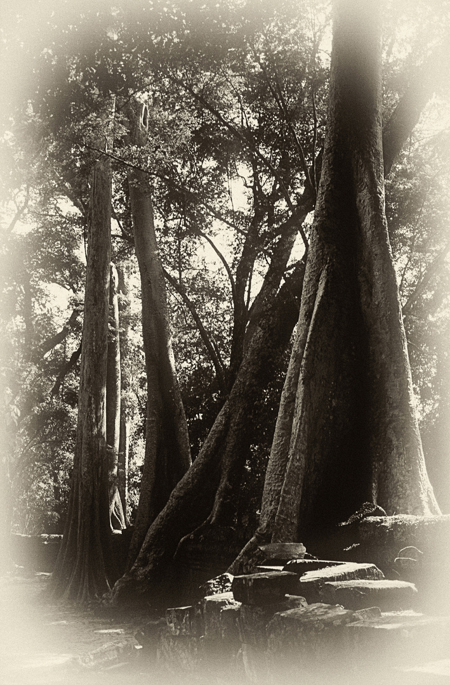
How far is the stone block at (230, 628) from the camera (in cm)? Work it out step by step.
Opposite edges: (229, 605), (230, 644)
Actual span ≈ 25.3 cm
Span in pixels = √((230 − 229)² + (644 − 605)²) = 39 px
Focal length ≈ 620 px
Depth = focal length × actual span ÷ span in pixels = 620 × 25.3 ÷ 39 = 402.2 cm
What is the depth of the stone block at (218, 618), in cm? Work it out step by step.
Opposite edges: (225, 591), (225, 639)
Actual span ≈ 32.2 cm
Span in pixels = 639 − 591 = 48 px
Depth = focal length × actual span ÷ span in pixels = 620 × 32.2 ÷ 48 = 415.9 cm
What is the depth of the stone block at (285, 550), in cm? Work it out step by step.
Opposite edges: (258, 550), (306, 550)
Actual span ≈ 34.9 cm
Span in pixels = 306 − 258 = 48 px
Depth = focal length × actual span ÷ span in pixels = 620 × 34.9 ÷ 48 = 450.8 cm
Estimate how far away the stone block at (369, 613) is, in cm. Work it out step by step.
Opposite edges: (354, 614), (380, 609)
Actual span ≈ 13.5 cm
Span in pixels = √((380 − 354)² + (614 − 609)²) = 26 px
Depth = focal length × actual span ÷ span in pixels = 620 × 13.5 ÷ 26 = 321.9 cm
